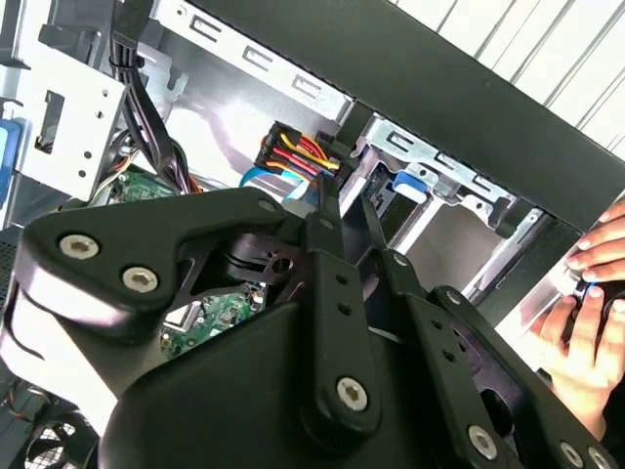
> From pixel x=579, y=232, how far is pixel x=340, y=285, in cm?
15.6 centimetres
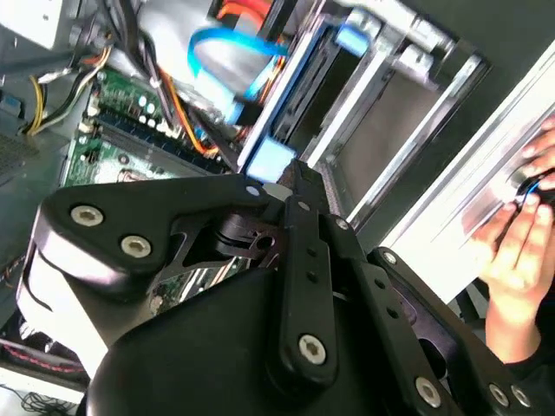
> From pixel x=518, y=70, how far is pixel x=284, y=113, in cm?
12.2 centimetres
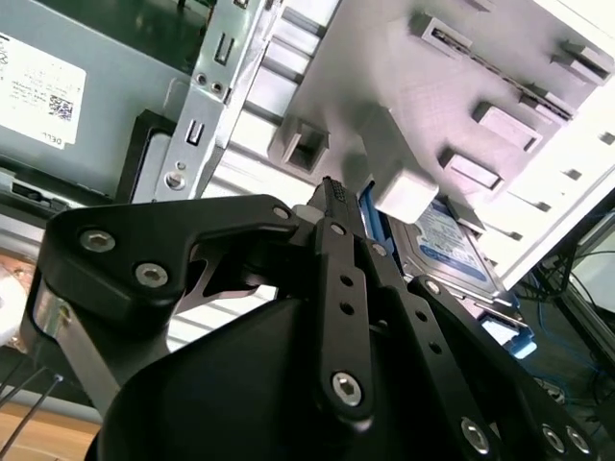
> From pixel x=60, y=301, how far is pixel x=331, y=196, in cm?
9.9 centimetres
